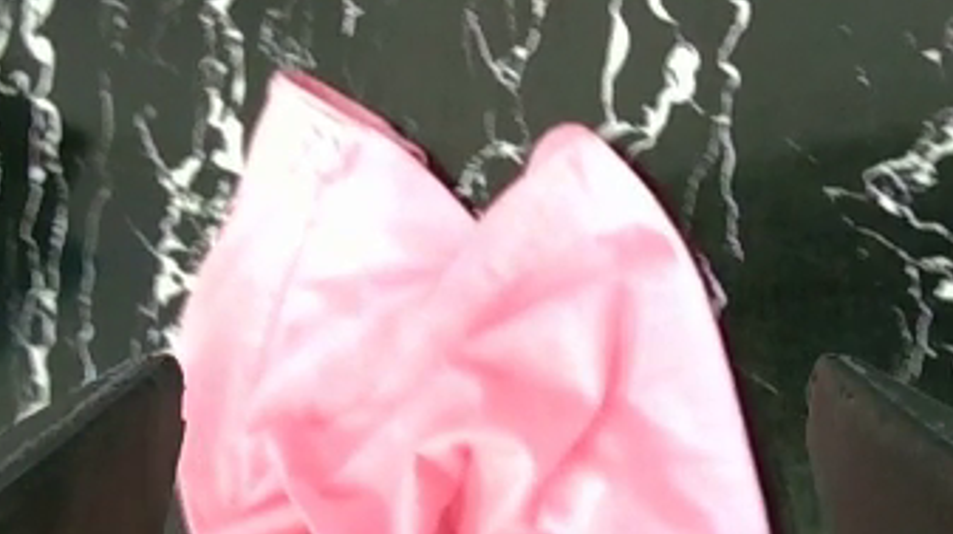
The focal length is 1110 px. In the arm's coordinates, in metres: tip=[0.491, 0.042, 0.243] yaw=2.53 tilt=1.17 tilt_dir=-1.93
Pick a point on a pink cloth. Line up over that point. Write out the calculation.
Pink cloth: pixel (470, 490)
Going straight down, the gripper lands at: (884, 445)
Error right in the image ~ -0.130 m
Error up in the image ~ -0.012 m
Image right, in the arm's axes = (cos(yaw), sin(yaw)) = (cos(2.53), sin(2.53)) = (-0.819, 0.574)
Image up, in the arm's axes = (-sin(yaw), cos(yaw)) = (-0.574, -0.819)
Move = error right * image right + error up * image up = -0.130 * (-0.819, 0.574) + (-0.012) * (-0.574, -0.819) = (0.113, -0.065) m
New position = tip + move = (0.491, 0.042) + (0.113, -0.065) = (0.604, -0.023) m
Distance to move = sqrt(0.113**2 + (-0.065)**2) = 0.130 m
Lined up before moving (within 0.02 m)? 0.130 >= 0.02, so no
